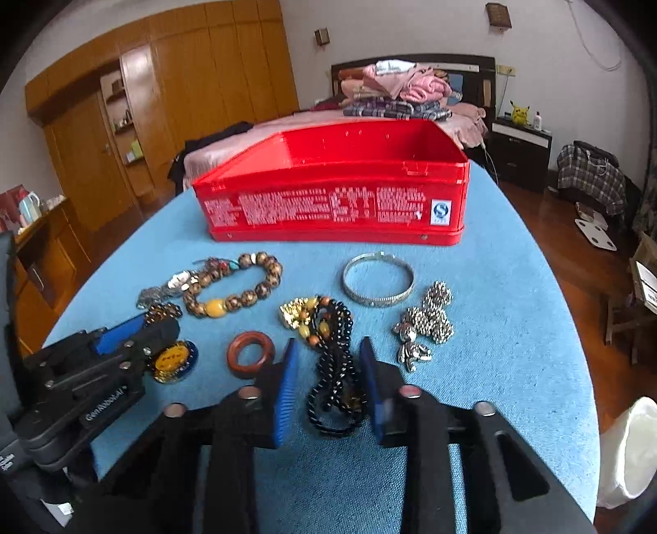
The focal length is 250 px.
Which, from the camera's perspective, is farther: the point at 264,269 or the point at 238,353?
the point at 264,269

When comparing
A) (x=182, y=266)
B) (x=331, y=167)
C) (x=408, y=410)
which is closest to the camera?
(x=408, y=410)

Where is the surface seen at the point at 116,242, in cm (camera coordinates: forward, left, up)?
(182.0, 208.9, 37.2)

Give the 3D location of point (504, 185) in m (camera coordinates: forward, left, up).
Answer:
(1.433, -1.300, 0.699)

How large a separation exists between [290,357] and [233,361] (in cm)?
4.6

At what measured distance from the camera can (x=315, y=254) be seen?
0.203 m

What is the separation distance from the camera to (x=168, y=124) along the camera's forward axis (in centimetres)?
212.5

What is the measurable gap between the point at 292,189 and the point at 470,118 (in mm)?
1971

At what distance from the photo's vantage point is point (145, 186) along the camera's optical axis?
2415 millimetres

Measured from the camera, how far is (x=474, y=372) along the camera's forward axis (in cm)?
10.8

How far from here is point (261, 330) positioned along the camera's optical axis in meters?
0.152

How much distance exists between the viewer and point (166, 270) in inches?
8.95

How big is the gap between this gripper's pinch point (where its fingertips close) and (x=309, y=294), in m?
0.050

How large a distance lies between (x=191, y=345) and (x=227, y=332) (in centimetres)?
2.7

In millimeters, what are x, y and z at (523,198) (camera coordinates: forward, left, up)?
(1274, -1326, 556)

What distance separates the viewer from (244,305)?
0.167 meters

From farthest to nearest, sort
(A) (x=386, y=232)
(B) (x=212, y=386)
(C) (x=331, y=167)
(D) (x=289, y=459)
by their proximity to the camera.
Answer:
1. (A) (x=386, y=232)
2. (C) (x=331, y=167)
3. (B) (x=212, y=386)
4. (D) (x=289, y=459)

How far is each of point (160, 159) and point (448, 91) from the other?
301.1cm

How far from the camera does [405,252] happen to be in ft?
0.619

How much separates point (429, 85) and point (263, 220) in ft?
4.333

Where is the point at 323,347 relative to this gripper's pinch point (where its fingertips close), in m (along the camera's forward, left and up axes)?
(0.000, 0.004, 0.001)

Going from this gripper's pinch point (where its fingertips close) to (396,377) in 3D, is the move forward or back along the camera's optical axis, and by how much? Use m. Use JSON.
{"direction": "back", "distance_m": 0.042}

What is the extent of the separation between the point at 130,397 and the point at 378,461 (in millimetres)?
118

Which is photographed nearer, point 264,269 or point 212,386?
point 212,386

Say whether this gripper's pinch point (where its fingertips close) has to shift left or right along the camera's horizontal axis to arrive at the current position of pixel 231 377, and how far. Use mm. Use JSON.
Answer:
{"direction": "left", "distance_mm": 56}

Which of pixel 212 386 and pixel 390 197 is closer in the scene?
pixel 212 386

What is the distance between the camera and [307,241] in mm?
218
